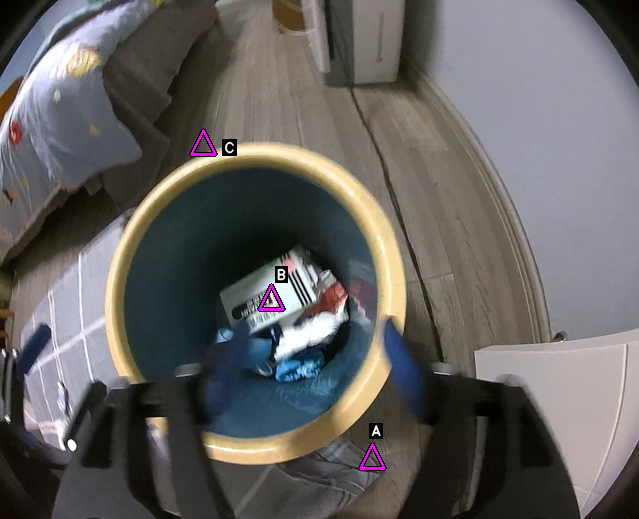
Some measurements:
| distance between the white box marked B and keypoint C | 53 centimetres |
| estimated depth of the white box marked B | 31 centimetres |
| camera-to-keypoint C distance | 57 centimetres |
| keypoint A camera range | 32 centimetres |
